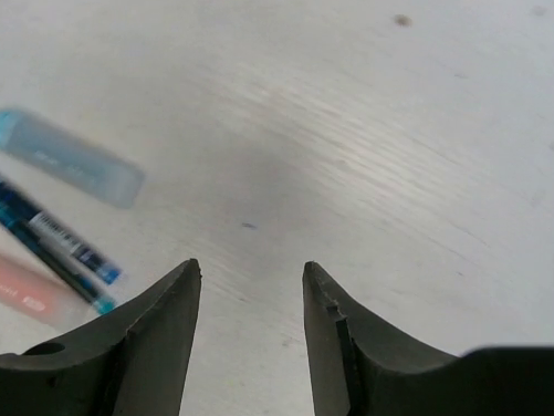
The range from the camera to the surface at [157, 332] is 9 centimeters.
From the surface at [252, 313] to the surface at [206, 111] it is 12 centimeters.
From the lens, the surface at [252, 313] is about 26 centimeters away.
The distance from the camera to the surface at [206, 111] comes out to 24 centimeters.
